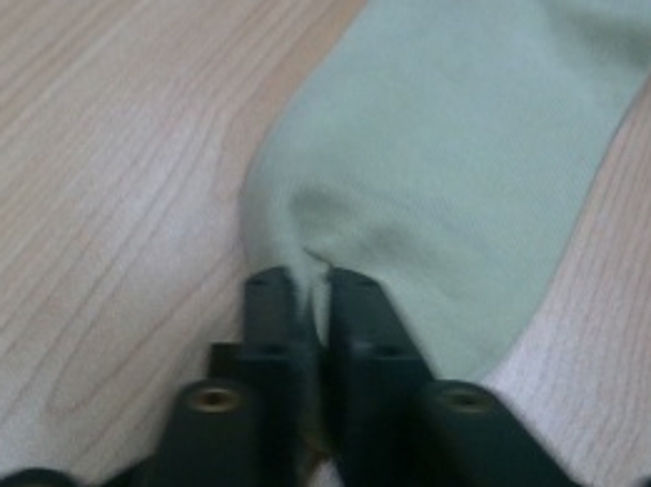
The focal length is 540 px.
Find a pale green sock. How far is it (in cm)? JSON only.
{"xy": [422, 168], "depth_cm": 12.7}
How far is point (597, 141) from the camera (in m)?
0.140
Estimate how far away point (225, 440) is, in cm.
6.3
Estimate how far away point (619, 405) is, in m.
0.113
